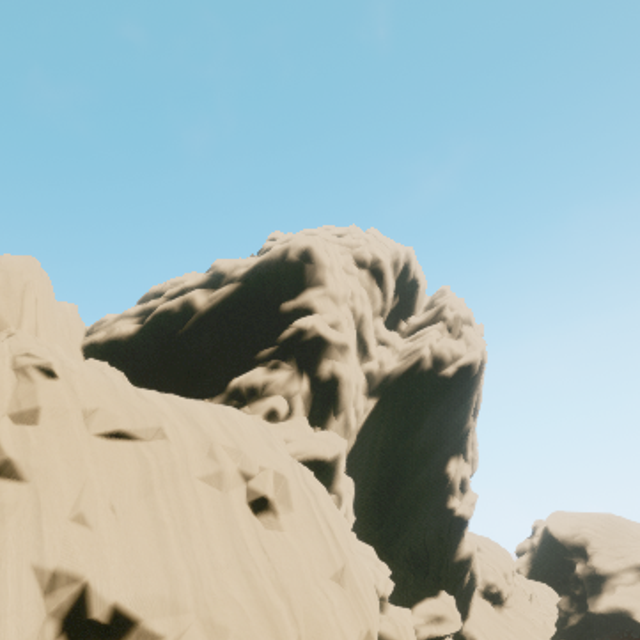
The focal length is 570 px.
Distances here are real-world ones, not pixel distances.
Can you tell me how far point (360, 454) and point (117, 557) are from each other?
27029 millimetres

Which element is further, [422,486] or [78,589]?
[422,486]

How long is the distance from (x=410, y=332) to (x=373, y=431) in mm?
10058

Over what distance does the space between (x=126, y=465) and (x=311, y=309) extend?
71.2 ft

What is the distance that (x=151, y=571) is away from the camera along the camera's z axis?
11.1 m

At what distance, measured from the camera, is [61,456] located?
1180cm

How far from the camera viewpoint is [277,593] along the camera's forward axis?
41.8ft

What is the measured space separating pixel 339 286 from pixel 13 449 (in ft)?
87.0

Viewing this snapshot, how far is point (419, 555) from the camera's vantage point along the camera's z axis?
4289 cm

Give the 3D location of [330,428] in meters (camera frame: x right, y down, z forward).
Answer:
(0.55, 6.27, 31.72)

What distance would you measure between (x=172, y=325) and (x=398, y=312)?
19.0 meters

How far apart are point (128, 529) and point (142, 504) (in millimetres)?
905

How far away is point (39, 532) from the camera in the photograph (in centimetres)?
1009

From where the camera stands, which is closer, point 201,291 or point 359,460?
point 201,291

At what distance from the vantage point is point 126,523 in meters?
11.7

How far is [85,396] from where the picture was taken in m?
14.2

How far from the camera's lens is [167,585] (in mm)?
11131

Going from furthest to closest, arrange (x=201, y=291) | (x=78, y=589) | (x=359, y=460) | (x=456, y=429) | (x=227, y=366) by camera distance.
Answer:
(x=456, y=429) → (x=359, y=460) → (x=201, y=291) → (x=227, y=366) → (x=78, y=589)

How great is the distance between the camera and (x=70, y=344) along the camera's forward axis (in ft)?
99.7

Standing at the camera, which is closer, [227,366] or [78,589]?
[78,589]

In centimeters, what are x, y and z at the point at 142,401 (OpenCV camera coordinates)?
(-499, 235, 1553)

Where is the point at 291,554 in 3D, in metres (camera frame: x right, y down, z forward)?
(-0.75, 6.11, 14.19)

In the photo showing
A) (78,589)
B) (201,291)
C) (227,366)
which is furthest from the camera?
(201,291)
